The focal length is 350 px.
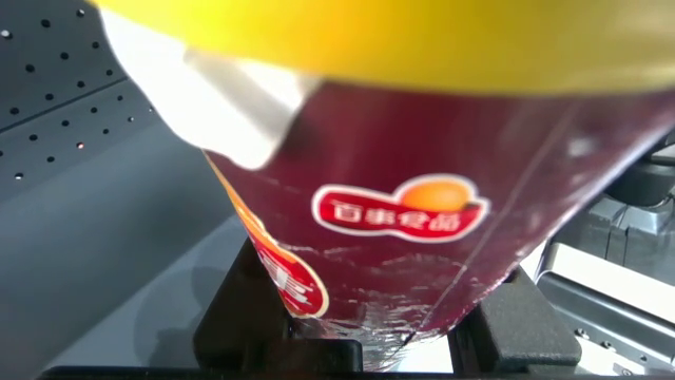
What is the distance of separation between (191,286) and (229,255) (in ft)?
0.11

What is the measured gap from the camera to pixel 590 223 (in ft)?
1.56

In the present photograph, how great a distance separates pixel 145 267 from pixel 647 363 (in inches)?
20.00

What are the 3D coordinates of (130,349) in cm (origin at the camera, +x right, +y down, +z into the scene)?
(-12.7, 9.5, 20.8)

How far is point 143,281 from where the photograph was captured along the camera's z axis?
0.23 meters

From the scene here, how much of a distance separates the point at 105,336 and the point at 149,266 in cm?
5.0

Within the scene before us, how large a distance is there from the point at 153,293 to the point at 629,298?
19.48 inches

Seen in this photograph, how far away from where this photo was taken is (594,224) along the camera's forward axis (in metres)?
0.47

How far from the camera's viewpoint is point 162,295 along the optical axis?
0.23 m

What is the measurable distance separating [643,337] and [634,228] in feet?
0.52

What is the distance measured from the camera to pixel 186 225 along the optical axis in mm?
268

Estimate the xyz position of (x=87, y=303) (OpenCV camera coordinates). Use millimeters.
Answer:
(-165, 71, 222)

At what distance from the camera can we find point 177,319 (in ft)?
0.73

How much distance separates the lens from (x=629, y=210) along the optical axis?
0.48m

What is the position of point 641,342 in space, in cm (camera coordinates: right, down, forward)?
(33.5, 16.4, 37.7)

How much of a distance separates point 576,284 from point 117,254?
480 mm

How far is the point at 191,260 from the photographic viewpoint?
0.819ft

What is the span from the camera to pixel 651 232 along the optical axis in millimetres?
462
